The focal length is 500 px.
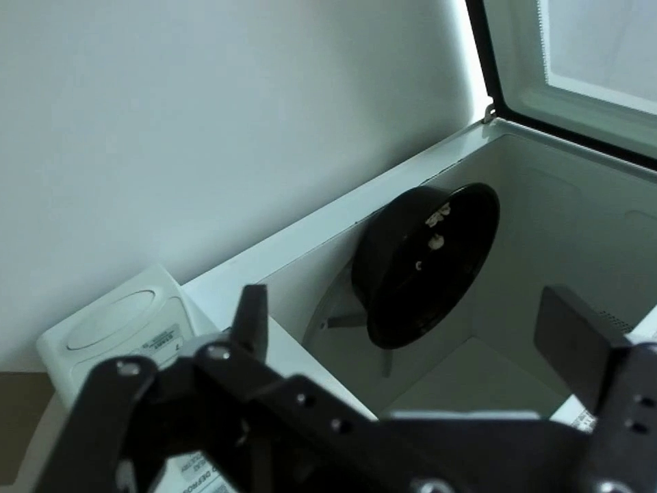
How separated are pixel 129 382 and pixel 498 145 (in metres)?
0.538

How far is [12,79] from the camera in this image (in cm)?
27.1

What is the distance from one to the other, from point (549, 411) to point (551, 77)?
434 millimetres

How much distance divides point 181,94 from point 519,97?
1.165 ft

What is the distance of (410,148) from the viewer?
551 mm

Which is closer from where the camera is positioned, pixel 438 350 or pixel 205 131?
pixel 205 131

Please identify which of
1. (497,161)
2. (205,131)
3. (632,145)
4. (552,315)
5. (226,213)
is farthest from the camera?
(497,161)

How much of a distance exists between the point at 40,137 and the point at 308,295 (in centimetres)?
25.7

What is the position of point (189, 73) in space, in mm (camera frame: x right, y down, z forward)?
(-95, -118, 340)

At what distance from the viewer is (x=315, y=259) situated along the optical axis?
1.480 feet

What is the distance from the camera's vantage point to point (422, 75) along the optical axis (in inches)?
19.82

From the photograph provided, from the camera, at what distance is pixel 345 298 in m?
0.513

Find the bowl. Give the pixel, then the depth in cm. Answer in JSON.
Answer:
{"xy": [431, 277], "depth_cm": 55.2}

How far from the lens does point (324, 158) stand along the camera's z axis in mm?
472

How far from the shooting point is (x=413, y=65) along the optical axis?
0.487 meters

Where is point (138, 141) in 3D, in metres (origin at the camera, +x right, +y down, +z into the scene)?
(-0.130, -0.072, 0.340)

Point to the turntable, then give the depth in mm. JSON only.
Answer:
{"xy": [337, 320], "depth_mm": 522}

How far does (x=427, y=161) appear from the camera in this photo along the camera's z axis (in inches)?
20.94

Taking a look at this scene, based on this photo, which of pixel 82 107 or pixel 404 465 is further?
pixel 82 107
